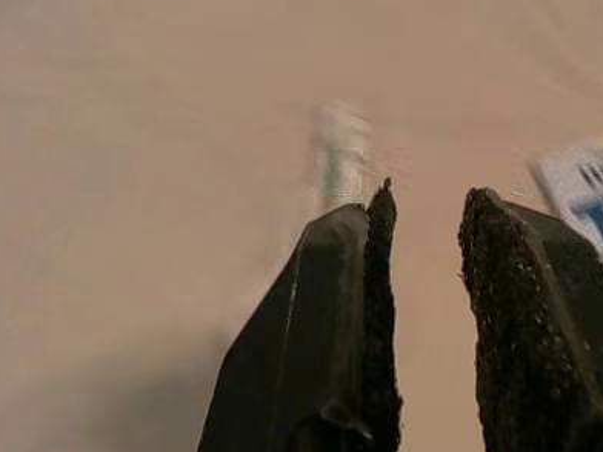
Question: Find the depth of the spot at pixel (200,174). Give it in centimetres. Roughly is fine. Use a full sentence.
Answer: The spot at pixel (200,174) is at a depth of 36 cm.

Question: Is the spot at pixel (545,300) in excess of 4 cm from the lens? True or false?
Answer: true

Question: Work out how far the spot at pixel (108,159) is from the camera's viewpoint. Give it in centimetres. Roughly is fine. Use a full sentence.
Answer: The estimated depth of the spot at pixel (108,159) from the camera is 36 cm.

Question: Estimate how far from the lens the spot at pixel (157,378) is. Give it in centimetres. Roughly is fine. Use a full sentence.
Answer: The spot at pixel (157,378) lies at roughly 31 cm from the camera.

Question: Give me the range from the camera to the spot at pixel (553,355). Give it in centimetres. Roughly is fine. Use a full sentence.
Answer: Measured from the camera, the spot at pixel (553,355) is 6 cm away.

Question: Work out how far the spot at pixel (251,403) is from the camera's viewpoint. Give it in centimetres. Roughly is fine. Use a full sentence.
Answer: In this image, the depth of the spot at pixel (251,403) is roughly 6 cm.

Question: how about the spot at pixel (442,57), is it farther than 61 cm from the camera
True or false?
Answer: false

